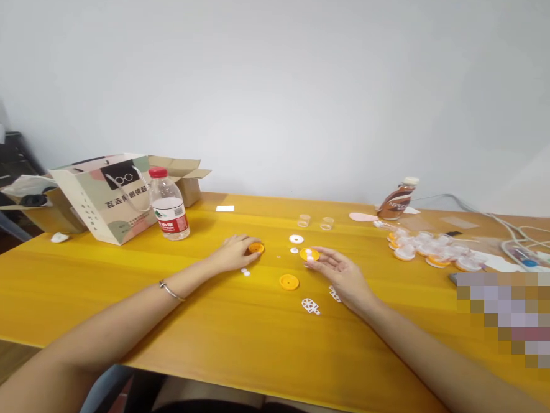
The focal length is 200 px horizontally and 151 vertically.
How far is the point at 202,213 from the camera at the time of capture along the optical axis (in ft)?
1.904

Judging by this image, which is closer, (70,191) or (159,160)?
(70,191)

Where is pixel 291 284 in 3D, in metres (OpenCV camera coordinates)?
(0.029, 0.186, 0.361)

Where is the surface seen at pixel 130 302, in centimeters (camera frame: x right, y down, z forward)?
(-19.3, 17.0, 23.9)

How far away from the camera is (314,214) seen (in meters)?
0.625

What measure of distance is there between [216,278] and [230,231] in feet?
0.577

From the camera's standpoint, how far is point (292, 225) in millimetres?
558

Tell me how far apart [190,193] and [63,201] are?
11.71 inches

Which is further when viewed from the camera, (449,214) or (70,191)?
(449,214)

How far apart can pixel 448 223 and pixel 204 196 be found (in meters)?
0.774

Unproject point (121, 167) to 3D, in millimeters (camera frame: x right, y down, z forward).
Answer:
(-318, -107, 369)

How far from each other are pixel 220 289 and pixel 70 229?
44.4cm

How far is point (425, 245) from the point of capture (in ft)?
1.595

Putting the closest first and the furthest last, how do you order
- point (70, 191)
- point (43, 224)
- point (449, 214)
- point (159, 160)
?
point (70, 191)
point (43, 224)
point (159, 160)
point (449, 214)

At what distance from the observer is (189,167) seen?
622 millimetres

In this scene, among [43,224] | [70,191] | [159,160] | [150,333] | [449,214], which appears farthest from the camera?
[449,214]

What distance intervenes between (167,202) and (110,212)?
0.380 feet

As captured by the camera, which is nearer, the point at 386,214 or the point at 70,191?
the point at 70,191

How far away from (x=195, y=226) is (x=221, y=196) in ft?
0.774

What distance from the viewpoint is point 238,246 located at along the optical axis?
36.8cm

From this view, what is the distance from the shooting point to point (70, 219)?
1.351ft

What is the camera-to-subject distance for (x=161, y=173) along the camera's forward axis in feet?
1.151

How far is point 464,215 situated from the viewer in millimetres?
703
